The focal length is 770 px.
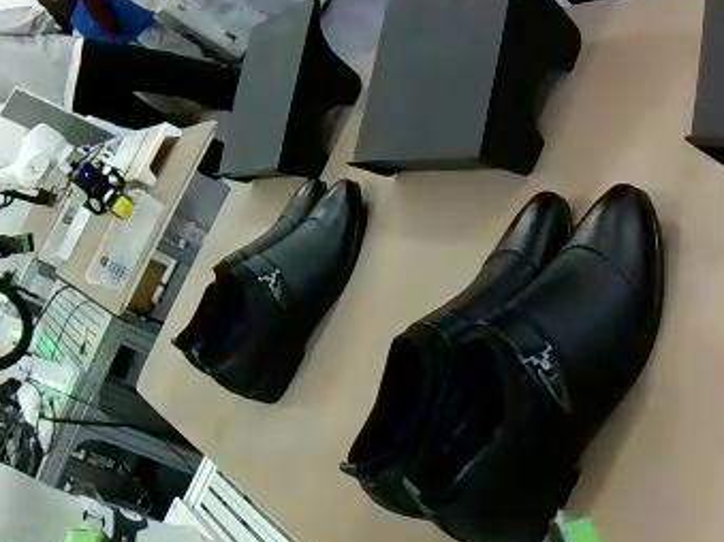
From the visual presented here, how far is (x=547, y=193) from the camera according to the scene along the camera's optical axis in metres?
0.594

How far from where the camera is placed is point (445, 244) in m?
0.726

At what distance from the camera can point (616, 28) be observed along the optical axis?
2.213ft

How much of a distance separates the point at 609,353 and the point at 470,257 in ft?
0.753

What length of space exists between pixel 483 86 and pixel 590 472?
1.123 ft

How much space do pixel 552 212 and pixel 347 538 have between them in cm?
31.7

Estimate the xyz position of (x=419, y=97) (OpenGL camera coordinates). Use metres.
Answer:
(0.057, 0.169, -0.736)

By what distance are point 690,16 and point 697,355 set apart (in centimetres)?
31.5

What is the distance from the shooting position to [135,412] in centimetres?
186.7

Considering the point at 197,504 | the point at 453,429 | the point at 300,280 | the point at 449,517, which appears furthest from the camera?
the point at 197,504

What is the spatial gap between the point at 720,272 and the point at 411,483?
24.5 centimetres

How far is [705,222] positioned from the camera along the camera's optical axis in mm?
502

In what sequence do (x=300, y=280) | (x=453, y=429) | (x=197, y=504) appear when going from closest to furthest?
(x=453, y=429) → (x=300, y=280) → (x=197, y=504)

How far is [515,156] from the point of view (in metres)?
0.670

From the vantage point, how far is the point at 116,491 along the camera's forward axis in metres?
1.894

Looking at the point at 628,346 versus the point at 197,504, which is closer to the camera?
the point at 628,346

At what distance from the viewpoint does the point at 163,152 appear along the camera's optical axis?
1.908 metres

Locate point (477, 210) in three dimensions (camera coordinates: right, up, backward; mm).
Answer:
(107, 57, -714)

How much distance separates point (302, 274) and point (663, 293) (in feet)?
1.381

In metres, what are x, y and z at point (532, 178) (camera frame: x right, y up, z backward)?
(0.151, 0.083, -0.672)

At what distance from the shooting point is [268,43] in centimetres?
112.2

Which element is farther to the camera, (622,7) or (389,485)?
(622,7)

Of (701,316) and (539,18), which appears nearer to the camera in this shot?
(701,316)
